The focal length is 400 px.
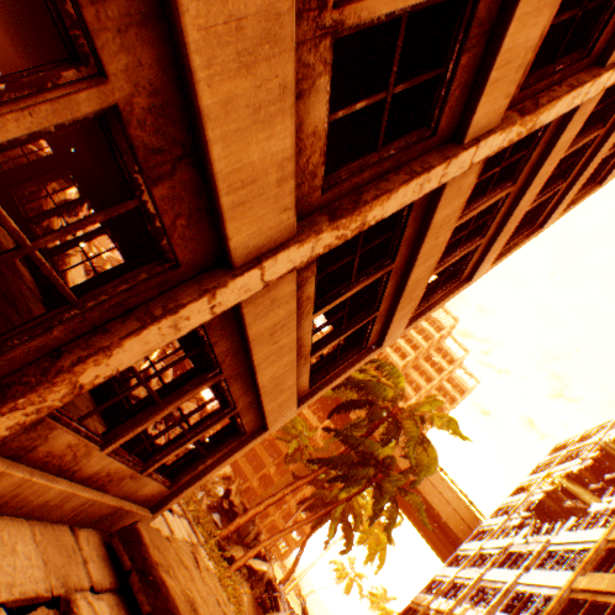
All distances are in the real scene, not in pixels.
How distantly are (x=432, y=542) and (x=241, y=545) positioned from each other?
3492 centimetres

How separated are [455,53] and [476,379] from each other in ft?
267

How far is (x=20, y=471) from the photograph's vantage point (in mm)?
3595

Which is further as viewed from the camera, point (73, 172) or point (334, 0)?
point (73, 172)

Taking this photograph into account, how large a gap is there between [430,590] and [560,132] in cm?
3706

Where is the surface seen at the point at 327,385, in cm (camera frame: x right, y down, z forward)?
(43, 162, 817)

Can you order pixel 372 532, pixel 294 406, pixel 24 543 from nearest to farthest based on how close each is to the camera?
1. pixel 24 543
2. pixel 294 406
3. pixel 372 532

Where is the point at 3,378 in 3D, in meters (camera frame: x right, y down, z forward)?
(-2.18, 0.51, 2.86)

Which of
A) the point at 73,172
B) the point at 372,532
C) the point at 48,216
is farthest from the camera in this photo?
the point at 372,532

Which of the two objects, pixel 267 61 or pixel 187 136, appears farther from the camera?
pixel 187 136

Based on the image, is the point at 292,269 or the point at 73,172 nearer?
the point at 292,269

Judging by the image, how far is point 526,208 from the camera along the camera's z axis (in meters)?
8.15

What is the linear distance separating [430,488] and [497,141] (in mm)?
42738

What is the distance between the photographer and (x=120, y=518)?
19.4 feet

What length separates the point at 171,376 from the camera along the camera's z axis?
31.2 metres

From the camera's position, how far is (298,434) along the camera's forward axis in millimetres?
36921

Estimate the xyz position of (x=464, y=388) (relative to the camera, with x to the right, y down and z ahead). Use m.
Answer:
(30.34, 15.58, 75.81)

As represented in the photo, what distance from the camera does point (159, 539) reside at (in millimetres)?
5895

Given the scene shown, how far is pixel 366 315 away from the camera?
712 centimetres

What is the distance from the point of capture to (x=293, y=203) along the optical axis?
3.31 meters

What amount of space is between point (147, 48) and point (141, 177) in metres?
0.75

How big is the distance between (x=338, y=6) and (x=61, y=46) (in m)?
5.83

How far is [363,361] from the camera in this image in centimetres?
858
